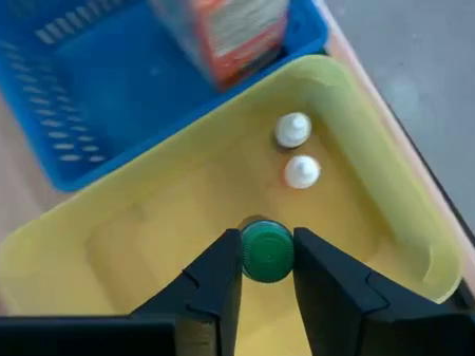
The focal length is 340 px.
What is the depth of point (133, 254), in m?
0.216
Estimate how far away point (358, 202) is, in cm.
21.2
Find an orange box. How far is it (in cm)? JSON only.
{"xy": [227, 32], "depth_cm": 12.6}
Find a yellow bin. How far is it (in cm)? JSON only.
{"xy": [385, 211], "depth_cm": 19.7}
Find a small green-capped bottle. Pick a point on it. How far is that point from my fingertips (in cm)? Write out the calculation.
Where the fingertips would meet: at (273, 246), depth ≈ 10.9 cm
Small green-capped bottle: at (267, 251), depth ≈ 9.7 cm
Forward = object depth − fingertip depth = 9.7 − 10.9 = -1.2 cm
Right of the fingertips ≈ -0.3 cm
Down from the fingertips ≈ -0.1 cm
Distance = √(forward² + right² + down²) = √((-1.2)² + (-0.3)² + (-0.1)²) = 1.2 cm
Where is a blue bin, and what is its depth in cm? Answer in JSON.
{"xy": [41, 74], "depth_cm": 19.8}
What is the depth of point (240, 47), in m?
0.142
